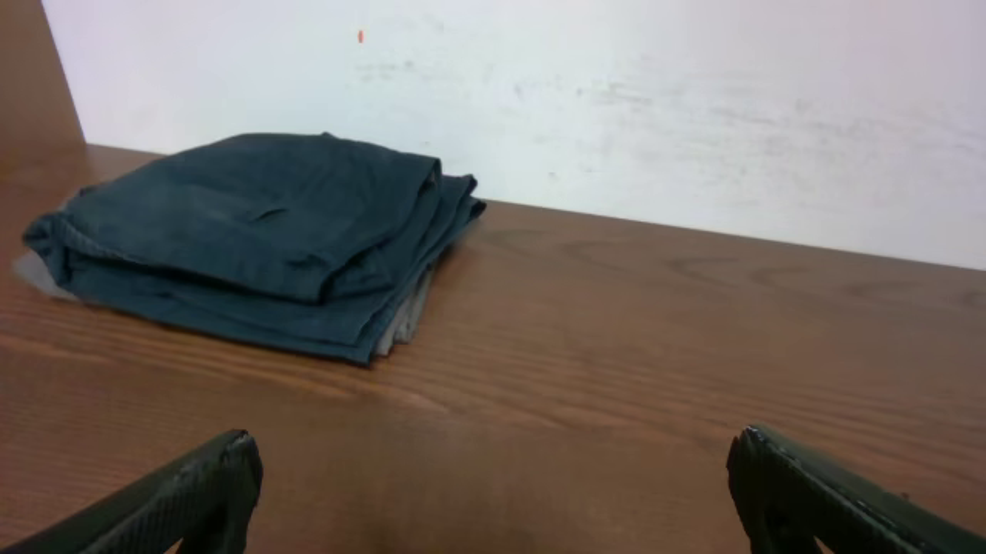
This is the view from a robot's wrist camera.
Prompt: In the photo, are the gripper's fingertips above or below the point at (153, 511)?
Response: The gripper's fingertips appear above the point at (153, 511) in the photo.

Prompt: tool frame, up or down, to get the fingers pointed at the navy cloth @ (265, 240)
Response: In the end effector's frame, pointing straight at the navy cloth @ (265, 240) requires the gripper to move down.

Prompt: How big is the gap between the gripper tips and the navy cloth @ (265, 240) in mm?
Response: Straight-line range from the fingertips to the navy cloth @ (265, 240): 314mm.

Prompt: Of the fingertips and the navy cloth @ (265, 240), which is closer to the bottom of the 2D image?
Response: The fingertips are closer to the bottom edge than the navy cloth @ (265, 240).

